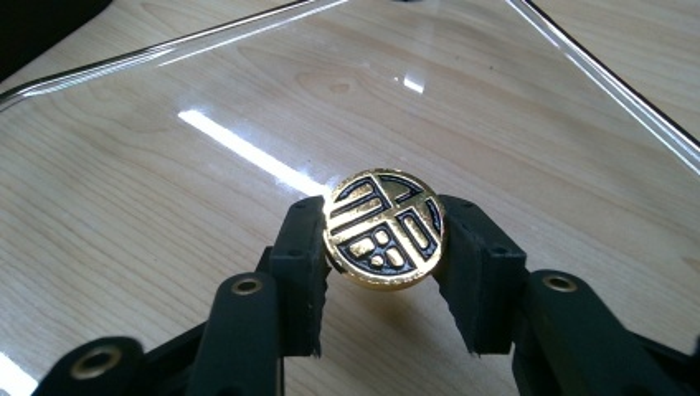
Q1. I'm about to grab the round gold knob. How wide is it? Answer in a sentence.
A1. That'd be about 1.1 inches.

Q2. Guess how far the round gold knob is from the lens. Answer in a sentence.
A2. The camera is 3.6 inches from the round gold knob.

